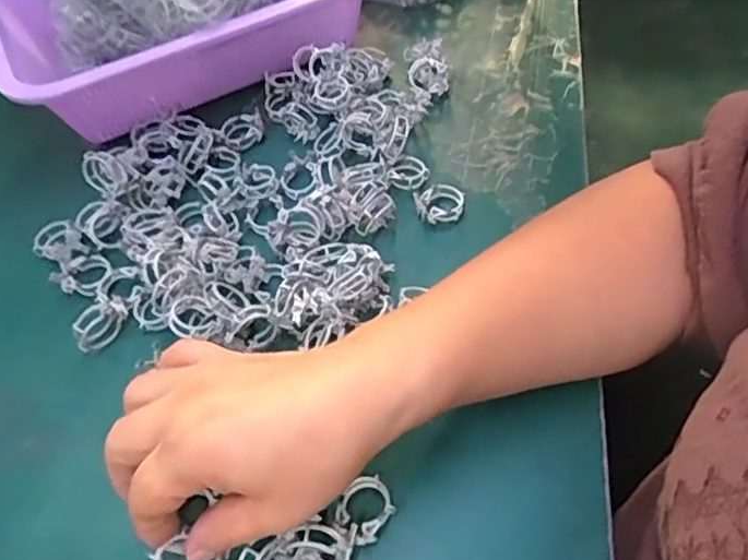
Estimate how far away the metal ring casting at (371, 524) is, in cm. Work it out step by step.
Endpoints: (383, 482), (347, 540)
Real span ~ 3.1 cm
Apparent span = sqrt((383 - 347)**2 + (540 - 482)**2) = 68 px
Focal length ~ 640 px
Depth = focal length * real span / apparent span = 640 * 3.1 / 68 = 29.2 cm
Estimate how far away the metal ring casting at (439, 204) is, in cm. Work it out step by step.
Endpoints: (414, 202), (465, 202)
Real span ~ 3.3 cm
Apparent span = 465 - 414 = 51 px
Depth = focal length * real span / apparent span = 640 * 3.3 / 51 = 41.4 cm
